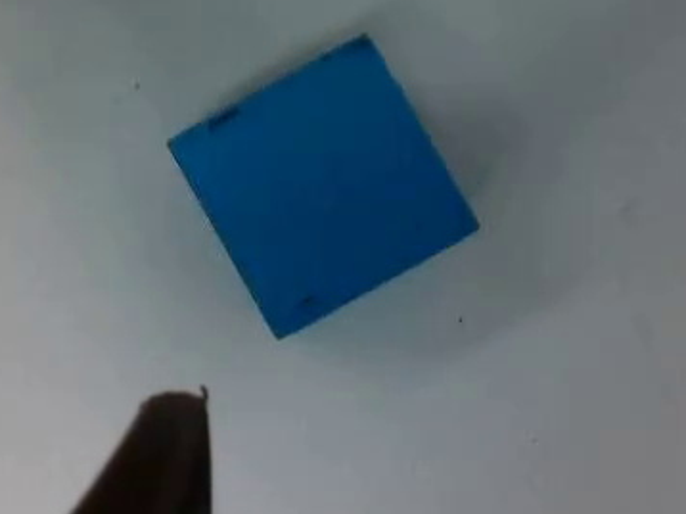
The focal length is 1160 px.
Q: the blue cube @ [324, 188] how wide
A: 0.048 m
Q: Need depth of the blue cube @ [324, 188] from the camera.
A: 0.244 m
